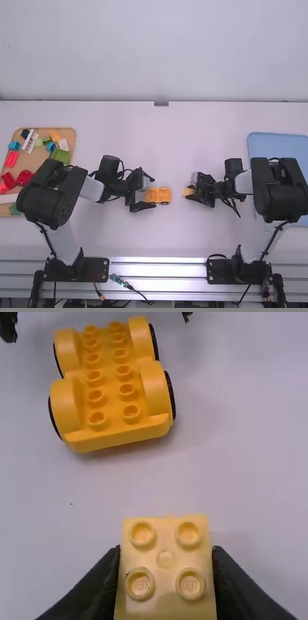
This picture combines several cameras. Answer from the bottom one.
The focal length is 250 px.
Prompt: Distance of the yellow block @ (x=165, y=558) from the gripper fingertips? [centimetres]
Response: roughly 1.0 cm

